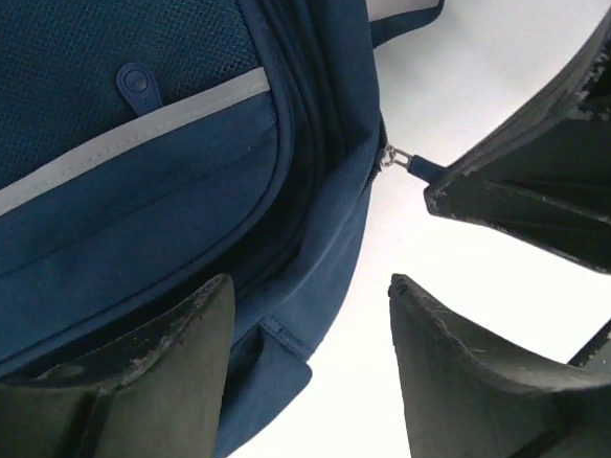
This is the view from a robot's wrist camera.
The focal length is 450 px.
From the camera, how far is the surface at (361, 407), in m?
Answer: It's roughly 0.276 metres from the lens.
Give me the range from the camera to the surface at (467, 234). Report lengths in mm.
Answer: Approximately 270 millimetres.
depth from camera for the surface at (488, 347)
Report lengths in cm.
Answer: Its depth is about 8.5 centimetres.
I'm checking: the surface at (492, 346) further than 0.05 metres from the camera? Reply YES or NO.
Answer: YES
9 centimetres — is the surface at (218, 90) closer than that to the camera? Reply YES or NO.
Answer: NO
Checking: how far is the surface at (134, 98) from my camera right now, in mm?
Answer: Estimated at 170 millimetres.
